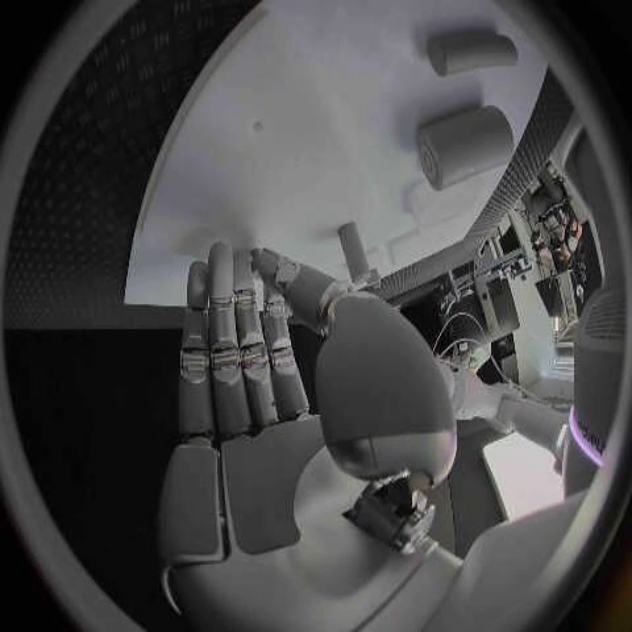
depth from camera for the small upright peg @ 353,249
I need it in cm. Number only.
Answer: 12.9
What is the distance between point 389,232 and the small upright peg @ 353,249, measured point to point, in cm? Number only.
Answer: 8.7
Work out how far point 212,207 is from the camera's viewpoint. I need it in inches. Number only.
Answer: 3.2
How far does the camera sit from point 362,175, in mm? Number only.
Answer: 99
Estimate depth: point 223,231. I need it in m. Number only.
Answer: 0.099
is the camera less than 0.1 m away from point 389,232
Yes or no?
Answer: no
